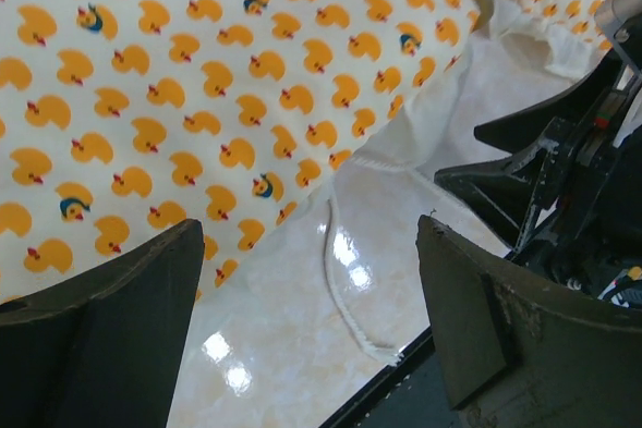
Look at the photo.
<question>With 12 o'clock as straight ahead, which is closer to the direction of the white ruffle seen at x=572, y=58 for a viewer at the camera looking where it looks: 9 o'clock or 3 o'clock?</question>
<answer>3 o'clock</answer>
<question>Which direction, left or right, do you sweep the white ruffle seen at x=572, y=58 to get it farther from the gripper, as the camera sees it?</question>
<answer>right</answer>
